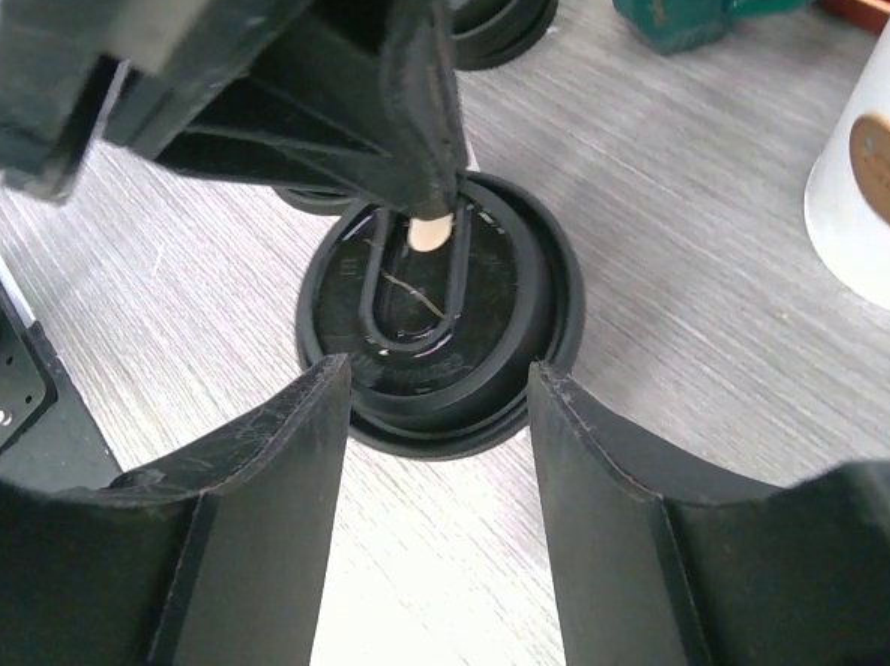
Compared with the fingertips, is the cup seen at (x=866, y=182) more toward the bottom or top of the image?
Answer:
The cup seen at (x=866, y=182) is nearer the top of the image than the fingertips.
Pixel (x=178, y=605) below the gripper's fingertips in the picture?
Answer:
Yes.
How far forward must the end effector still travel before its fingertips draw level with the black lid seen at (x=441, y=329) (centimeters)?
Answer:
1.2cm forward.
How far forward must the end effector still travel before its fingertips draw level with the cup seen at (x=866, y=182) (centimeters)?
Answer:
8.3cm forward.
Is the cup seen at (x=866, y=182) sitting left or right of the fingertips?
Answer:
I'd say right.
